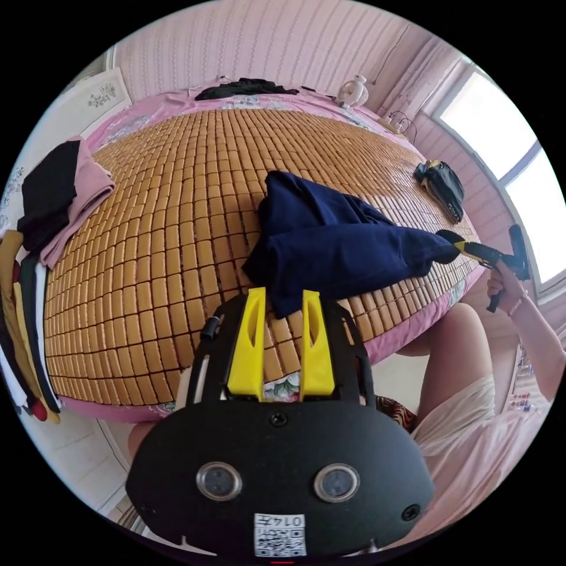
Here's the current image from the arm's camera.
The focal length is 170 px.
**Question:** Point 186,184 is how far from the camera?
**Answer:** Approximately 25.5 cm.

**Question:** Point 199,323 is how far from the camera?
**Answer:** Approximately 19.5 cm.

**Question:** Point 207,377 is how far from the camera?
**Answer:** Approximately 6.2 cm.

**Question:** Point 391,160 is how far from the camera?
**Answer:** Approximately 50.2 cm.

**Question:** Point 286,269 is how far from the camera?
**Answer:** Approximately 20.3 cm.

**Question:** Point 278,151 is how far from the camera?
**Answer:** Approximately 33.9 cm.

